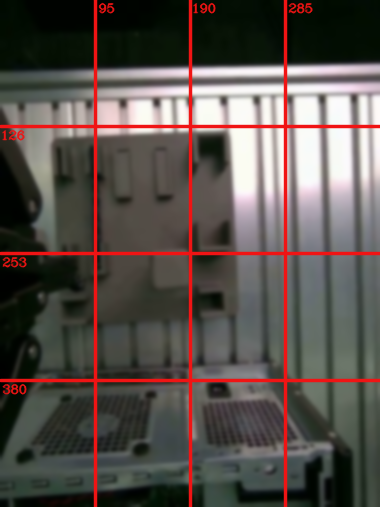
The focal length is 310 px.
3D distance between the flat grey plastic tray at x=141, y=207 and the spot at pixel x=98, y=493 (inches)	10.5
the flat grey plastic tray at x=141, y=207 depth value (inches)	14.4
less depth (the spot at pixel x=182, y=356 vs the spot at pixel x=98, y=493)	spot at pixel x=98, y=493
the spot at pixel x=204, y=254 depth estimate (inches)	14.6
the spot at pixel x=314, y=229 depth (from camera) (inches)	15.0
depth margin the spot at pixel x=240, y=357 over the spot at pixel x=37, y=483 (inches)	7.0
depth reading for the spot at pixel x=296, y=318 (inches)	15.0
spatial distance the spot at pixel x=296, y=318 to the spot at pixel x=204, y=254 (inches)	5.4
